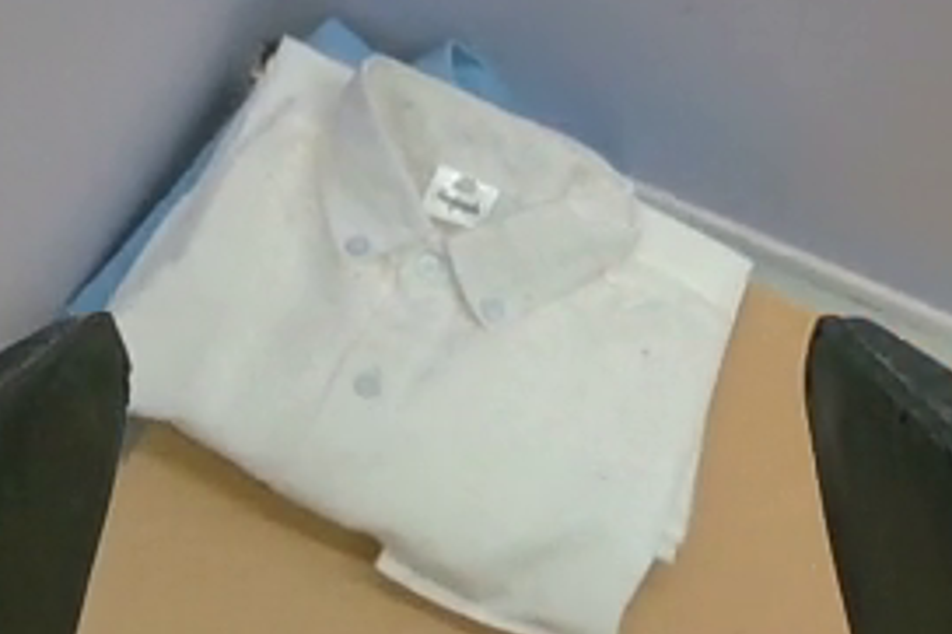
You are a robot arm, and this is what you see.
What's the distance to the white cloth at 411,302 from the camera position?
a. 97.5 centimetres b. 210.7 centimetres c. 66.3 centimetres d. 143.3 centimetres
c

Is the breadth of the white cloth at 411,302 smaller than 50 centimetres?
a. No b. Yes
b

